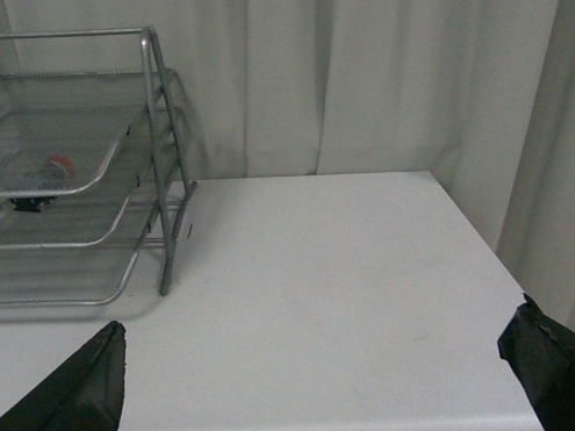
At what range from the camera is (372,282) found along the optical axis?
535 mm

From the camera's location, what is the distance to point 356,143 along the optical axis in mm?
745

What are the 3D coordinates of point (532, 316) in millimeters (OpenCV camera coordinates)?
(49, 20, 95)

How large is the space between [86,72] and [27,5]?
0.109m

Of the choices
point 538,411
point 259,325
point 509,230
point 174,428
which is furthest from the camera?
point 509,230

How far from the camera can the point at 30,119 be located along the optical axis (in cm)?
64.4

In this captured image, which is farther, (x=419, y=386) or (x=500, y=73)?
(x=500, y=73)

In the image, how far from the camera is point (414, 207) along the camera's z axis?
2.237 feet

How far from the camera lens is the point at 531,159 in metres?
0.752

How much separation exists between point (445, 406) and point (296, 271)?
223 mm

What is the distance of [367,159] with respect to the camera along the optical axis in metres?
0.767

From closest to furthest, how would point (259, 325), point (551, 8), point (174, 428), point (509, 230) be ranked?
point (174, 428)
point (259, 325)
point (551, 8)
point (509, 230)

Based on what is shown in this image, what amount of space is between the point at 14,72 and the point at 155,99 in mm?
307

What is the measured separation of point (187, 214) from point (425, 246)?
33.0 centimetres

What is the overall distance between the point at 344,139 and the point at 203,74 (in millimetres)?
237

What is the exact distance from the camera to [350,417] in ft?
1.254

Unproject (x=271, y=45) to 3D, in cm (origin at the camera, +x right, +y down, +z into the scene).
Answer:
(-2.3, -23.8, 64.9)

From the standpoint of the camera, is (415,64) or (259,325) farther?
(415,64)

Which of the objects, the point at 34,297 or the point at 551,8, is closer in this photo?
the point at 34,297

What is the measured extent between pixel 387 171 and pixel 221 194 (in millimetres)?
280

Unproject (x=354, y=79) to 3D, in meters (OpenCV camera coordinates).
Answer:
(0.097, -0.197, 0.677)

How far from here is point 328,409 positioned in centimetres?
38.8

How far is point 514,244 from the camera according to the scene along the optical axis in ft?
2.706
